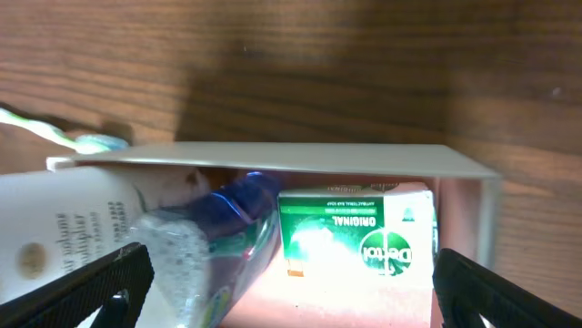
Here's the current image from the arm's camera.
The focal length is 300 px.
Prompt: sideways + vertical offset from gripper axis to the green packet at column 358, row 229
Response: 38 mm to the right, 27 mm down

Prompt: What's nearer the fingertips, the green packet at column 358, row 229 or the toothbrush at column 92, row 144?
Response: the green packet

